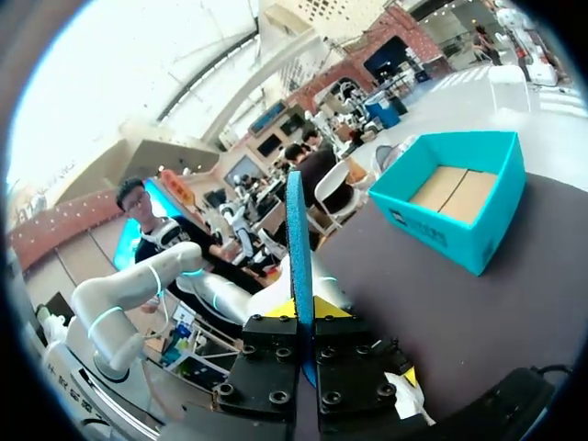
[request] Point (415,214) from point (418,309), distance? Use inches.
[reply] 7.8 in
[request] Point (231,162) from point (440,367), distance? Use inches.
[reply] 291.1 in
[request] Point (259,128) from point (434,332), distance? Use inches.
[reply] 279.5 in
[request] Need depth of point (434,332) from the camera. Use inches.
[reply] 10.3 in
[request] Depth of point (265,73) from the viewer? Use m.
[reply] 5.124 m
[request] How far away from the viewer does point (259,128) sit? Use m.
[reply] 6.047 m
